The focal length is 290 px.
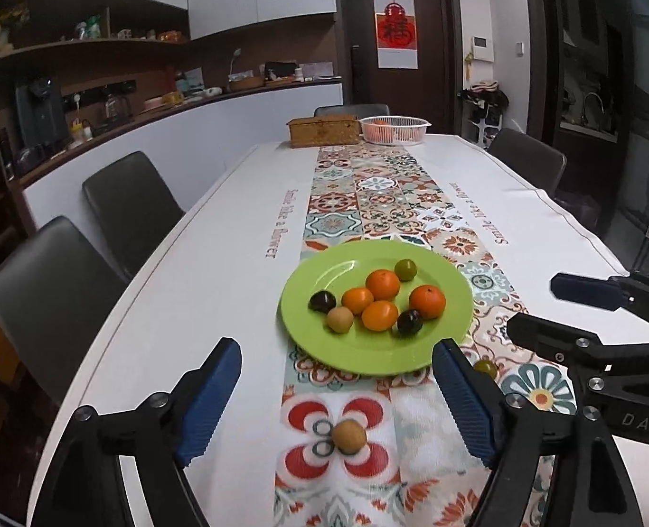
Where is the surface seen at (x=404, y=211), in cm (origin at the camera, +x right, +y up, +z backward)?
(14.9, 9.8, -52.5)

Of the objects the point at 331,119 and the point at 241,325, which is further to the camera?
the point at 331,119

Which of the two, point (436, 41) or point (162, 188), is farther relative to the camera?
point (436, 41)

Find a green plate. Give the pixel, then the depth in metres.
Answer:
(454,322), 0.277 metres

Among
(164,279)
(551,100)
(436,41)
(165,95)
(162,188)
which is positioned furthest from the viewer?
(436,41)

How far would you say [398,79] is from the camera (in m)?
1.979

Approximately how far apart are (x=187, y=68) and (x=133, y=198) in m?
1.621

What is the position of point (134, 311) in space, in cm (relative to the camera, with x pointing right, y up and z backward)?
(-28.3, -7.1, -36.4)

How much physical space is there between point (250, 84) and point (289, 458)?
2.145m

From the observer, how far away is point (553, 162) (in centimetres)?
55.0

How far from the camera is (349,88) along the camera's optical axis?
1.909m

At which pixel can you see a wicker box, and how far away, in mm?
(324,131), 968 mm

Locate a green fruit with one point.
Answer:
(486,368)

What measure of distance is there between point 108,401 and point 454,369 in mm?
353

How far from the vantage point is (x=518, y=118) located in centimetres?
153.1

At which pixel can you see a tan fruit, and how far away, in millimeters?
[339,319], 289 millimeters

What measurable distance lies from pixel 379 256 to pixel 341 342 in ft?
0.488

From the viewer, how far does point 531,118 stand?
1371mm

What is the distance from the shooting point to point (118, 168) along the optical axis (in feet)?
2.734

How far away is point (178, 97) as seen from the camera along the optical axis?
5.595 ft

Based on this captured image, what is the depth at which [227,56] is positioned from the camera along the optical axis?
1.718 metres
